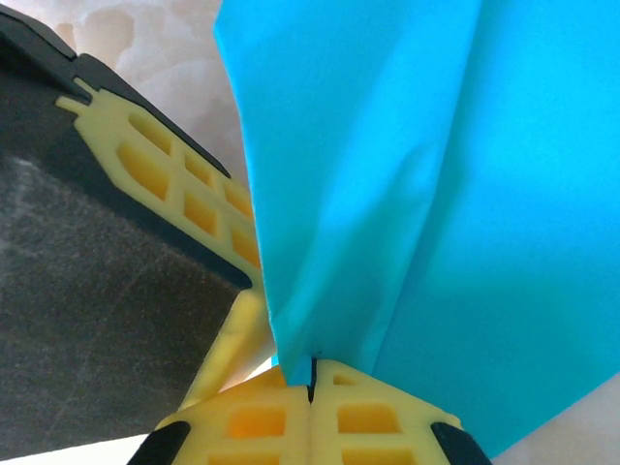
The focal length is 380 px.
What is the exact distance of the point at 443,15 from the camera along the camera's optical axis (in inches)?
2.82

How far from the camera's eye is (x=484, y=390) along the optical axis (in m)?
0.082

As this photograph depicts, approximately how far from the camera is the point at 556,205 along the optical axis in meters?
0.077

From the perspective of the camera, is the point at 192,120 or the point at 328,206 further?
the point at 192,120

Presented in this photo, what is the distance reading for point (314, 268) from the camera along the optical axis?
0.071m

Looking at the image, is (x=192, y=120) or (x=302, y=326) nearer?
(x=302, y=326)

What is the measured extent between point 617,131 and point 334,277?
0.061 meters

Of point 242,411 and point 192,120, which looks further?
point 192,120

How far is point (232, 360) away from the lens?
0.068 meters

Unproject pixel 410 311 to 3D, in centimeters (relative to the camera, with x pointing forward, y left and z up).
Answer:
(8.7, -2.3, -1.7)

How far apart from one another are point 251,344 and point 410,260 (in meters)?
0.039

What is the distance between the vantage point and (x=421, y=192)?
3.12 inches

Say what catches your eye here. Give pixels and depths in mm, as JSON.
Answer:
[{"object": "paper", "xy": [436, 194], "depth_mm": 82}]

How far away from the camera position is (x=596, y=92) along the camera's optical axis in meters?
0.073

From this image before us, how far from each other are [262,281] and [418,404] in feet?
0.118

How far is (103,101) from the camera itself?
0.222 feet

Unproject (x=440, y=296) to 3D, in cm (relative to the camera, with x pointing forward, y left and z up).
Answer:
(8.5, -2.9, -1.3)

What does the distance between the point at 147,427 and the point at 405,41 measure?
0.281 ft
